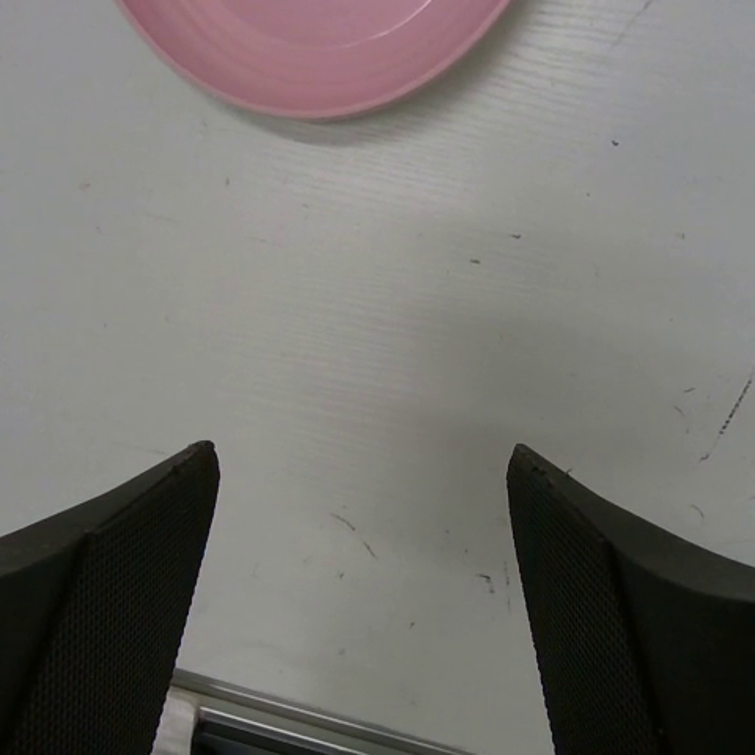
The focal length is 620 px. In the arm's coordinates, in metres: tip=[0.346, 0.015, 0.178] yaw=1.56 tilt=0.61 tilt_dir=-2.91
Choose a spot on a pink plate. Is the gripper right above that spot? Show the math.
Pink plate: at (301, 58)
Where the gripper would land: (432, 324)
Error right in the image ~ -0.060 m
Error up in the image ~ 0.119 m
Image right, in the arm's axes = (cos(yaw), sin(yaw)) = (cos(1.56), sin(1.56)) = (0.011, 1.000)
Image up, in the arm's axes = (-sin(yaw), cos(yaw)) = (-1.000, 0.011)
Move = error right * image right + error up * image up = -0.060 * (0.011, 1.000) + 0.119 * (-1.000, 0.011) = (-0.120, -0.059) m
New position = tip + move = (0.346, 0.015) + (-0.120, -0.059) = (0.226, -0.044) m
Distance to move = sqrt((-0.120)**2 + (-0.059)**2) = 0.134 m
Lined up (within 0.02 m)? 0.134 >= 0.02, so no
